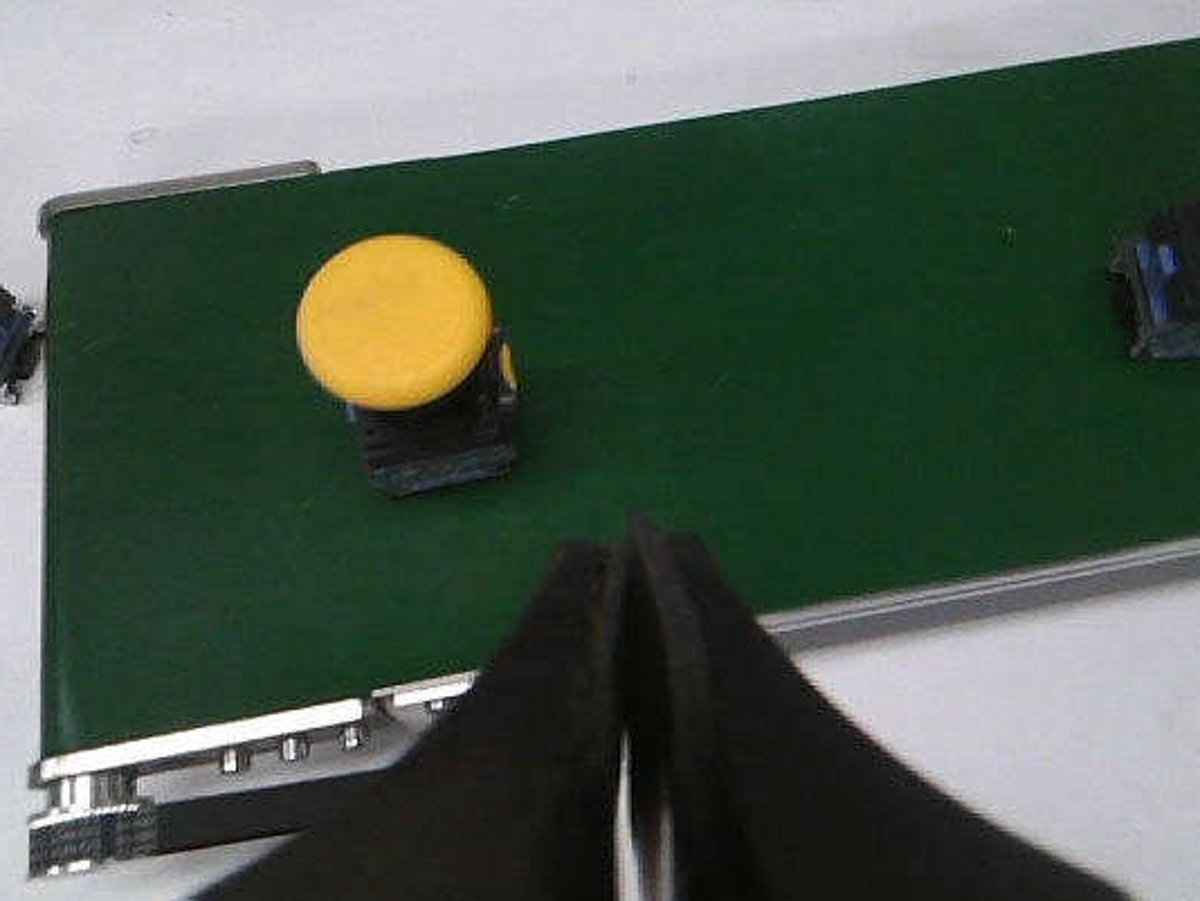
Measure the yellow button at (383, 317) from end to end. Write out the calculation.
Physical span ~ 3.9 cm
Edge pixels: (310, 281), (475, 363)
Span in the image = sqrt((475 - 310)**2 + (363 - 281)**2) = 184 px
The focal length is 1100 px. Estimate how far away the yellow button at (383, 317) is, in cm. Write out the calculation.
Distance from the camera = focal length * physical span / span in the image = 1100 * 3.9 / 184 = 23.3 cm
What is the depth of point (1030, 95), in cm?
33.3
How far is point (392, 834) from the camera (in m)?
0.063
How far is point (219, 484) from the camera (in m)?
0.284
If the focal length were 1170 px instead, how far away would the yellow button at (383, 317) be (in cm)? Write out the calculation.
Distance from the camera = focal length * physical span / span in the image = 1170 * 3.9 / 184 = 24.8 cm
